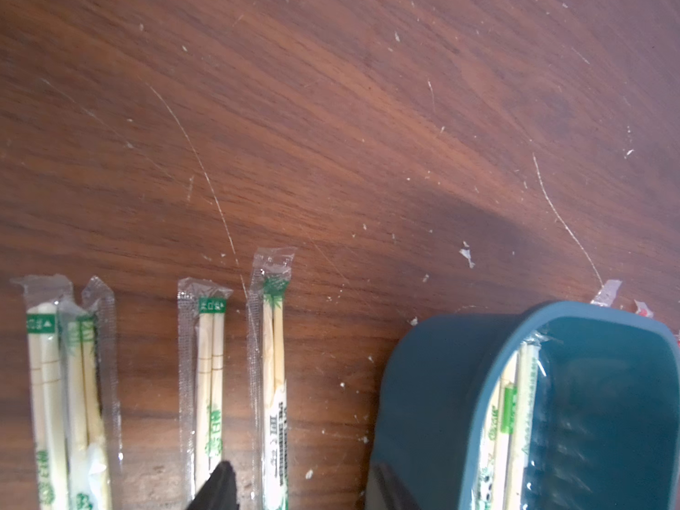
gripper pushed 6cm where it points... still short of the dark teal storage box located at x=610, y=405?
yes
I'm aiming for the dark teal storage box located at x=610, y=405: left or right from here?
right
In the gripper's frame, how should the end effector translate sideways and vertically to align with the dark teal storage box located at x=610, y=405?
18.3cm to the right / 5.0cm down
